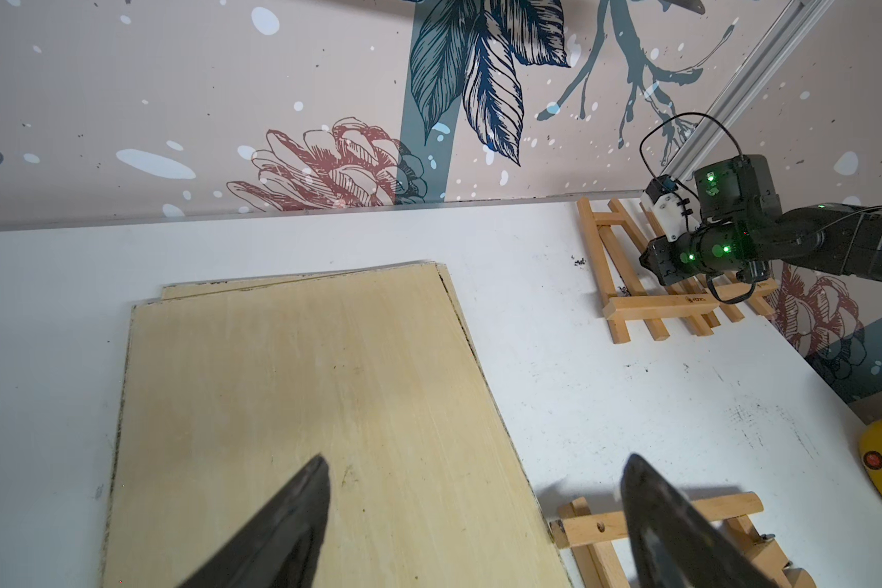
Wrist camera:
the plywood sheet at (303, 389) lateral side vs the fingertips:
Left
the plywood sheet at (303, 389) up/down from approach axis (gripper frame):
14 centimeters down
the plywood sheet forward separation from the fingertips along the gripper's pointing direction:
17 centimeters
